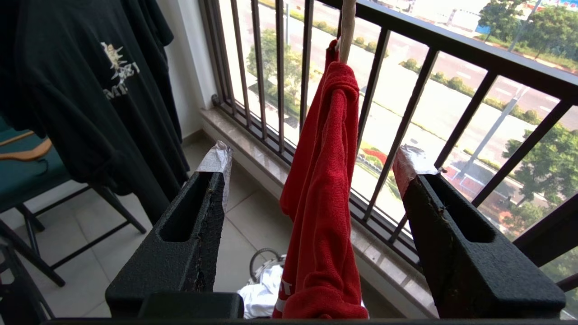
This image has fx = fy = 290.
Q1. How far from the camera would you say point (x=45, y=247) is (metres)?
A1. Approximately 1.527 m

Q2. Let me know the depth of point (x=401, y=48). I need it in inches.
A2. Approximately 29.4 in

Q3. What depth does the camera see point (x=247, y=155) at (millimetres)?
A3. Approximately 1539 mm

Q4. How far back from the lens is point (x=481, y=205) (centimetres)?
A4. Approximately 81.5 cm

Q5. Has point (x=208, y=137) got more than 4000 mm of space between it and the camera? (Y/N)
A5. N

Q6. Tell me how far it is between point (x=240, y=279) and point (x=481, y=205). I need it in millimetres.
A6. Approximately 1038 mm

